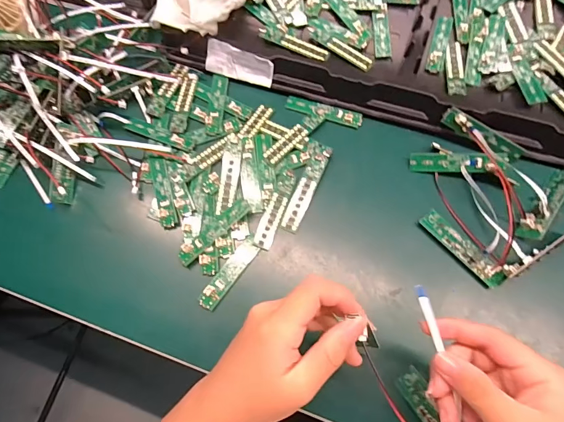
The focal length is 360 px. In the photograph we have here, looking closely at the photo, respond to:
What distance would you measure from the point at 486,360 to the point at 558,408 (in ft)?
0.13

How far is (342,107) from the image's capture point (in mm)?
389

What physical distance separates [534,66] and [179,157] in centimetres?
38.3

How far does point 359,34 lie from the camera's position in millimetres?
414

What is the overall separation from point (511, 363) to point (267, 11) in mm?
419

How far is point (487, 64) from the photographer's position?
0.39 metres

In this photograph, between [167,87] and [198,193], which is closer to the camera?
[198,193]

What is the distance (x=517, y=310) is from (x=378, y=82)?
24.6 cm

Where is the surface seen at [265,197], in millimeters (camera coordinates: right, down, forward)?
(-16, -14, 352)

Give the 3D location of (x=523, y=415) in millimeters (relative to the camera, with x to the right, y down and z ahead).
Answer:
(134, 114, 206)

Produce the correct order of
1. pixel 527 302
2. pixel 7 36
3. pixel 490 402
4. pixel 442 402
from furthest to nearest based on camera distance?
1. pixel 7 36
2. pixel 527 302
3. pixel 442 402
4. pixel 490 402

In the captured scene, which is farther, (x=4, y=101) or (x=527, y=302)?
(x=4, y=101)

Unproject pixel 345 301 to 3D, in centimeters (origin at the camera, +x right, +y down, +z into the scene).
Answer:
(3.7, 5.4, 21.7)

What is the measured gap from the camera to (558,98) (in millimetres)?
373

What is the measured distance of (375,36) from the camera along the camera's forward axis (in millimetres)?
415

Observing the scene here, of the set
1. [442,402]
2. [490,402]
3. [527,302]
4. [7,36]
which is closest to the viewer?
[490,402]

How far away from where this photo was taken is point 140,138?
38.4 cm

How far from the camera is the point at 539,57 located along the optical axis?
1.280 feet

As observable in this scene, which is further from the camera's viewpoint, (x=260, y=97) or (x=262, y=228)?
(x=260, y=97)

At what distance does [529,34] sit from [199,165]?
385mm

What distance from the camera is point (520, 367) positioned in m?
0.22

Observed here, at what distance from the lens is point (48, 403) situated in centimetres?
83.8

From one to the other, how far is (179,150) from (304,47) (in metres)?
0.18
